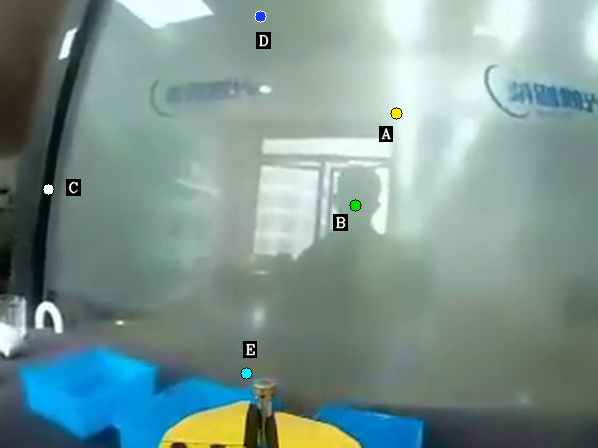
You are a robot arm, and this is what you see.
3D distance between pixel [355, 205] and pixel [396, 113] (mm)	165
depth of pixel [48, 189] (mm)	753
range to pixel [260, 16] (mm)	661
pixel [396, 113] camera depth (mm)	576
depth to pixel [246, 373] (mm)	607
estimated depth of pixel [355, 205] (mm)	582
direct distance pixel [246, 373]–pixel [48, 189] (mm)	633
